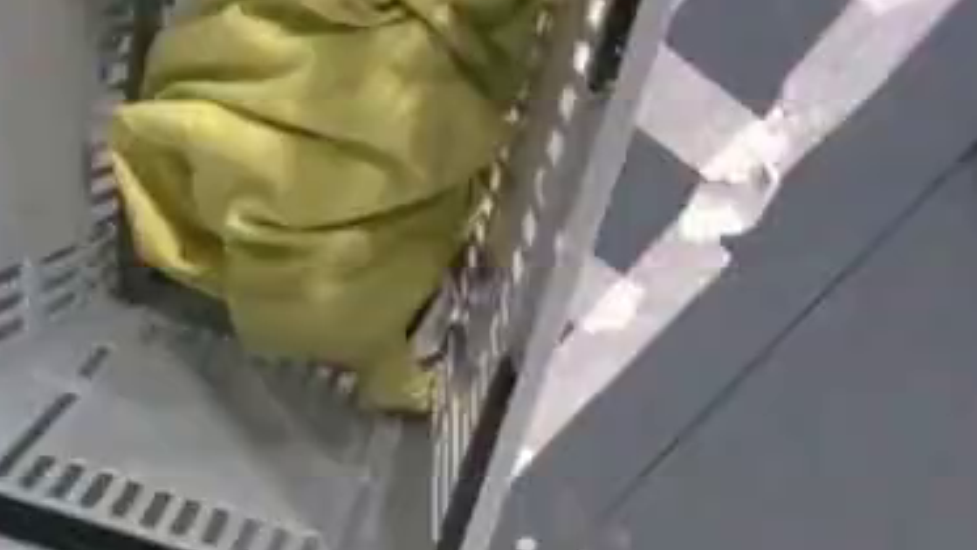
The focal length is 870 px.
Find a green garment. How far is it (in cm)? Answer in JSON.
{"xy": [323, 116], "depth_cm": 40.6}
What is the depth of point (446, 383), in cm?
48.1
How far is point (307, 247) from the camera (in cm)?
43.7
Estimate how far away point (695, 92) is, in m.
0.480
